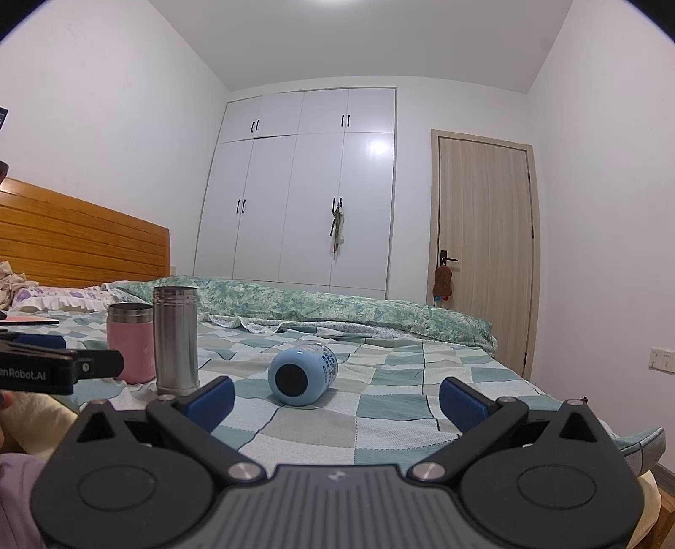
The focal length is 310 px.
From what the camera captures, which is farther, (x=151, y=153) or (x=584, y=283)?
(x=151, y=153)

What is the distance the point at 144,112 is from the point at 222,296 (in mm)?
1660

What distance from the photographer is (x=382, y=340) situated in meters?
1.062

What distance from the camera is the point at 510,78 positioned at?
6.506 feet

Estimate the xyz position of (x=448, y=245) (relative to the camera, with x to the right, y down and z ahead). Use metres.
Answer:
(0.820, -0.455, 2.256)

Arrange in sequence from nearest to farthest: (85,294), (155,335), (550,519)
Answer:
(550,519), (155,335), (85,294)

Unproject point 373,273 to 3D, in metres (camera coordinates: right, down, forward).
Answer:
(0.252, -0.236, 2.351)

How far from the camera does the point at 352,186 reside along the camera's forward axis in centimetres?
238.8

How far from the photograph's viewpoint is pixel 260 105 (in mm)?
2556

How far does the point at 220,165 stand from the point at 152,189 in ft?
2.738

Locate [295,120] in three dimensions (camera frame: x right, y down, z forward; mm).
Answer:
(-413, -1680, 2488)

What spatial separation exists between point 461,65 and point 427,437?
299.8 centimetres

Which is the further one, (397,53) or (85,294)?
(397,53)

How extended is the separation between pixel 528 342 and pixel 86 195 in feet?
10.728

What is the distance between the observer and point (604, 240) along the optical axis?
4.211 ft

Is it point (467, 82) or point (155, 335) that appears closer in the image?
point (155, 335)

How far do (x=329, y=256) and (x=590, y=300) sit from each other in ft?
6.209

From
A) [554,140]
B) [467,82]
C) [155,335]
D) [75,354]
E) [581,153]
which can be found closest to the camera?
[75,354]

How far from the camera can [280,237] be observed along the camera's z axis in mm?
2485

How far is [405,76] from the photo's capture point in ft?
7.603

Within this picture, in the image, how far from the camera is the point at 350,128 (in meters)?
2.398

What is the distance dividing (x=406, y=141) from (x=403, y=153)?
0.128 metres

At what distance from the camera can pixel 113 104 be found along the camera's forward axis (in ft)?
4.403
